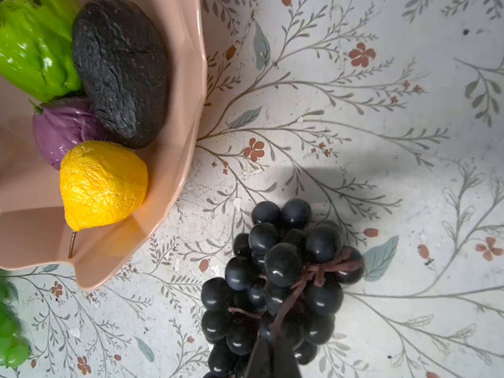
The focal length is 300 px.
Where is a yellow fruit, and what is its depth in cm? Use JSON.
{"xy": [102, 174], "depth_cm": 18.1}
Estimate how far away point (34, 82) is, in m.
0.207
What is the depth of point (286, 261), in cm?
14.6
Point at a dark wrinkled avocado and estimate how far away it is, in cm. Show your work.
Position in the image: (119, 48)
Endpoints: (83, 86), (166, 52)
Apparent size = √((166 - 83)² + (86 - 52)²) = 90 px
Actual size ≈ 5.6 cm
Distance from the camera = focal length × actual size / apparent size = 300 × 5.6 / 90 = 18.7 cm
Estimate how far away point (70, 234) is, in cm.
23.1
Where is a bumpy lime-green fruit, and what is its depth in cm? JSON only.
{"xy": [22, 29], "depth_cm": 18.7}
